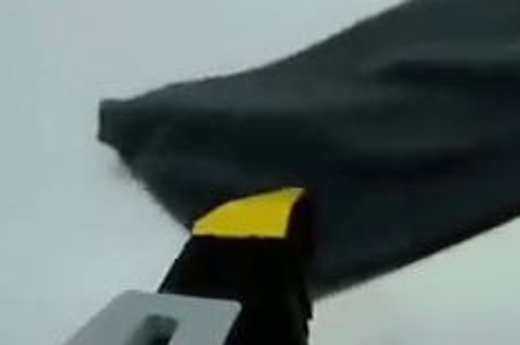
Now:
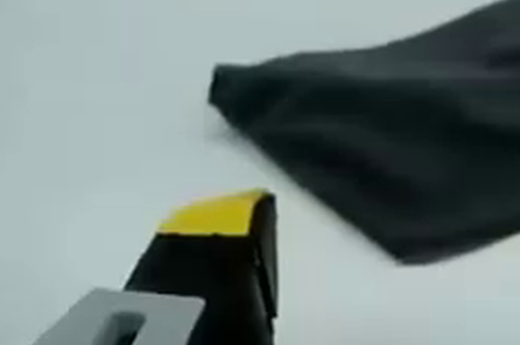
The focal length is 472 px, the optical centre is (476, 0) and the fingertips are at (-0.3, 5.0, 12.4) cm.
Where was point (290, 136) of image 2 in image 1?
[168, 173]
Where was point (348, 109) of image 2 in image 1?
[217, 143]
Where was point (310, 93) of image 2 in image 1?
[181, 128]
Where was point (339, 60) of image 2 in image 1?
[208, 90]
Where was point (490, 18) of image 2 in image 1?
[369, 32]
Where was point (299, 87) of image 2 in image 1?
[170, 121]
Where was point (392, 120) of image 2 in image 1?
[262, 152]
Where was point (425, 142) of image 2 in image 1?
[292, 175]
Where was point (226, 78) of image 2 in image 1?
[109, 114]
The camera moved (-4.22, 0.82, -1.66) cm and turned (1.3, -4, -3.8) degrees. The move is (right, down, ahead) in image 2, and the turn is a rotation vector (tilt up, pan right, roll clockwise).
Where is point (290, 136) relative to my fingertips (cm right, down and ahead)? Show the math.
In image 1: (168, 173)
Lens distortion: too large to triangulate
Estimated depth ≈ 18.3 cm
Right of the camera ≈ -7.9 cm
Down from the camera ≈ 5.7 cm
From the fingertips = (right, down, depth) - fingertips = (-7.9, 5.7, 18.3) - (-0.3, 5.0, 12.4) = (-7.6, 0.7, 5.9) cm
Is that point where the fingertips would close? no
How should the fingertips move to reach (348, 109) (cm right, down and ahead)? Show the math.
In image 1: (217, 143)
Lens distortion: too large to triangulate
Estimated depth ≈ 18.9 cm
Right of the camera ≈ -5.4 cm
Down from the camera ≈ 4.6 cm
From the fingertips = (right, down, depth) - fingertips = (-5.4, 4.6, 18.9) - (-0.3, 5.0, 12.4) = (-5.1, -0.4, 6.5) cm
Is that point where the fingertips would close? no
